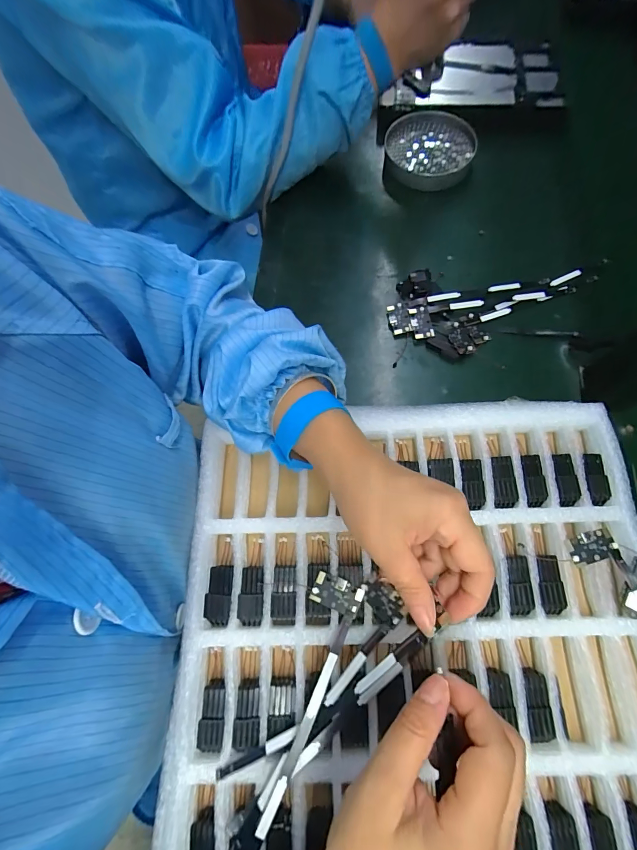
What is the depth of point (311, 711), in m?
0.237
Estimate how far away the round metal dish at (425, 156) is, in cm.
48.6
